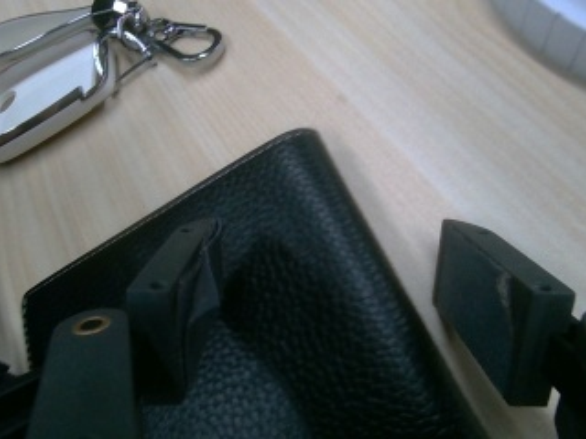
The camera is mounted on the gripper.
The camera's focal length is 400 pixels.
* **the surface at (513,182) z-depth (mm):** 114
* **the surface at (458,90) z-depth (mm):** 129
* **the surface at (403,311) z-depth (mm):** 94
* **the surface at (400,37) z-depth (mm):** 143
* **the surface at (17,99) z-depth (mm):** 173
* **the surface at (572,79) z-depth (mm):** 120
